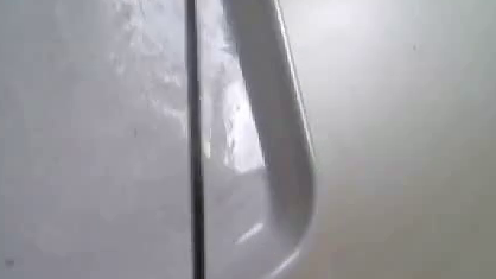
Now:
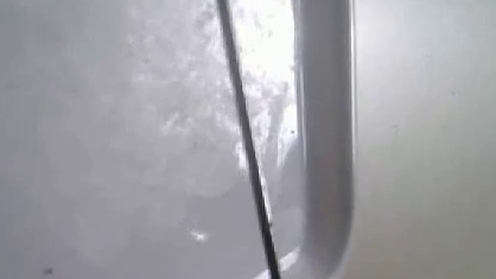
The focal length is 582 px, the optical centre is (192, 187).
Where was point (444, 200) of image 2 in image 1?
[426, 154]
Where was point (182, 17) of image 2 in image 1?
[100, 20]
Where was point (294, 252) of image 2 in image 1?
[260, 219]
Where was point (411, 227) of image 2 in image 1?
[391, 184]
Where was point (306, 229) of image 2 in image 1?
[269, 197]
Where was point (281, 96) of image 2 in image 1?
[218, 78]
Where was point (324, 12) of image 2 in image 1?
out of view
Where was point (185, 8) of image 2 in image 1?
[102, 12]
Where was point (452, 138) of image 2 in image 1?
[424, 93]
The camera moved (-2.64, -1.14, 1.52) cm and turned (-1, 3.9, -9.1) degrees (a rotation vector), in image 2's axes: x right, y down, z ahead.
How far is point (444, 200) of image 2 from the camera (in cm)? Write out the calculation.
In image 1: (426, 154)
Lens distortion: small
Corrected for the turn = (426, 154) rotated by (1, -3.9, 9.1) degrees = (384, 178)
Parallax in x = 384 - 444 = -60 px
Pixels from centre = 384 - 192 = 192 px
Depth = (focal length · move right - pixels from centre · move ahead) / parallax = (582 · (-2.64) - 192 · 1.52) / (-60) = (-1536.48 - 291.84) / (-60) = -1828.32 / (-60) = 30.5 cm
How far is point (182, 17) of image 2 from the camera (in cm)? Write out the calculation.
In image 1: (100, 20)
Lens distortion: small
Corrected for the turn = (100, 20) rotated by (1, -3.9, 9.1) degrees = (87, -9)
Parallax in x = 87 - 182 = -95 px
Pixels from centre = 87 - 192 = -105 px
Depth = (focal length · move right - pixels from centre · move ahead) / parallax = (582 · (-2.64) - (-105) · 1.52) / (-95) = (-1536.48 - (-159.6)) / (-95) = -1376.88 / (-95) = 14.5 cm
